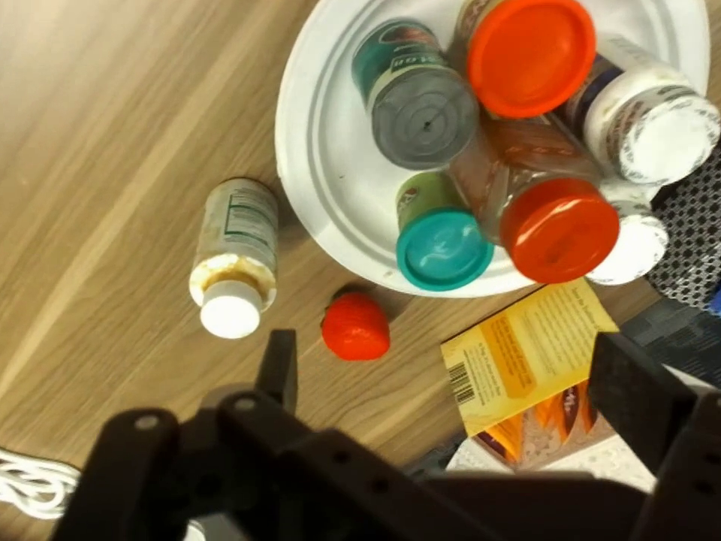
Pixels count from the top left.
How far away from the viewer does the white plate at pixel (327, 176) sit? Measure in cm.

30.2 cm

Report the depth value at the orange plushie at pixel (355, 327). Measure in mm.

340 mm

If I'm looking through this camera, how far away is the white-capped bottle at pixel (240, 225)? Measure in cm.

27.1 cm

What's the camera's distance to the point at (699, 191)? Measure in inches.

12.2 in

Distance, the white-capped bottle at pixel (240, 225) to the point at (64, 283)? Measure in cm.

15.1 cm

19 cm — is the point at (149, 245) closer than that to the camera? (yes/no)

no

